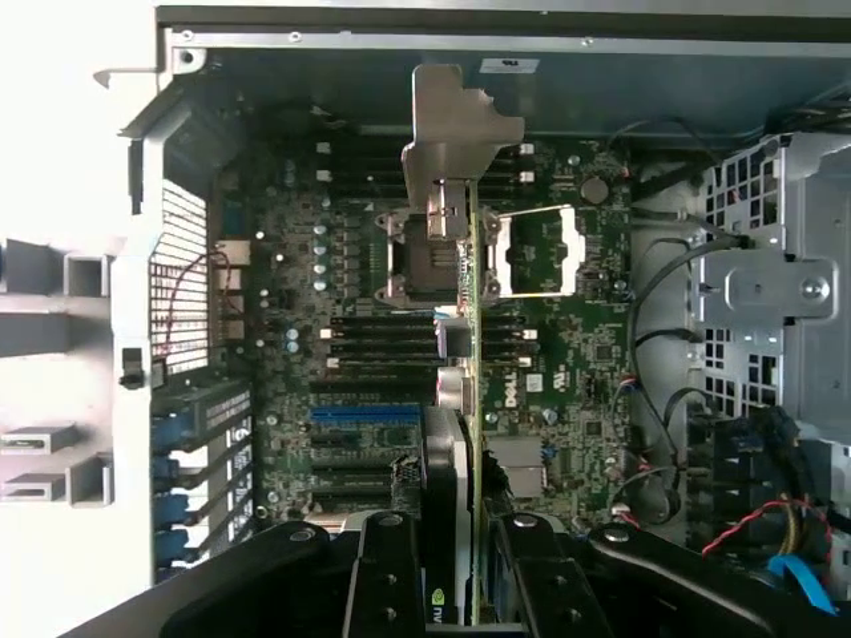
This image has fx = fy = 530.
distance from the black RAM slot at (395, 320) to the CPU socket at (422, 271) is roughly 0.04 m
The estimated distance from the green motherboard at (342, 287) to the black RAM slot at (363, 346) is 0.05 m.
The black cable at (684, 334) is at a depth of 0.41 m.
